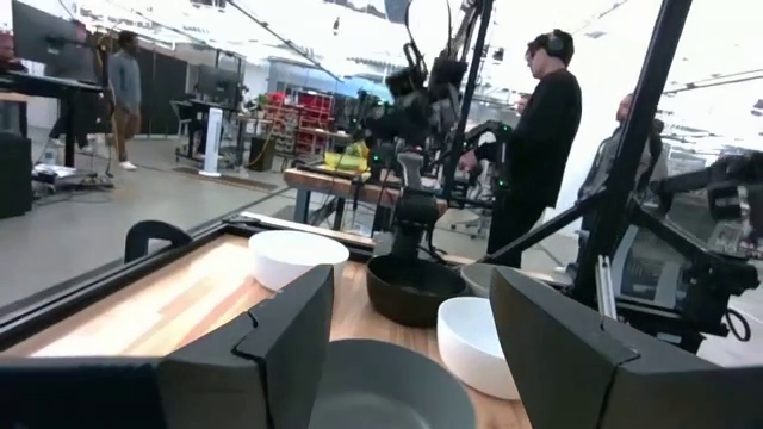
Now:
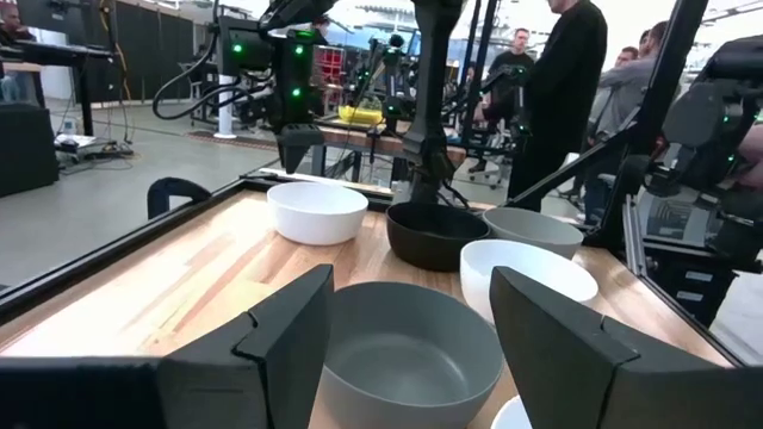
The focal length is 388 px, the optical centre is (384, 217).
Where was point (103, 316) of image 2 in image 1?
hidden
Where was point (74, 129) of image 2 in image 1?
[55, 159]
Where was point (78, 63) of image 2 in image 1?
[67, 96]
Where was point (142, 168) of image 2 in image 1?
[121, 202]
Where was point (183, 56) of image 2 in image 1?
[174, 94]
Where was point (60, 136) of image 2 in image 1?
[38, 166]
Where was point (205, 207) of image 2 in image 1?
[185, 252]
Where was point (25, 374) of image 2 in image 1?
on the gripper
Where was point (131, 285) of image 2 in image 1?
[101, 333]
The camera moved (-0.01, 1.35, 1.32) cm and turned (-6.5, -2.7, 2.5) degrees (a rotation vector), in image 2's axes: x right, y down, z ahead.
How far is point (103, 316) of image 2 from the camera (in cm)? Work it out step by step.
Same point in image 1: hidden, so can't triangulate
Estimated depth ≈ 36.0 cm
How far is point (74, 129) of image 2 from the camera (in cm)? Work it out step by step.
Same point in image 1: (55, 159)
Lens distortion: small
Without the rotation = (55, 159) rotated by (6.5, 2.7, -2.5) degrees = (76, 130)
Shift in x = 76 − 74 = 2 px, too small to triangulate
Estimated depth ≈ 371.1 cm
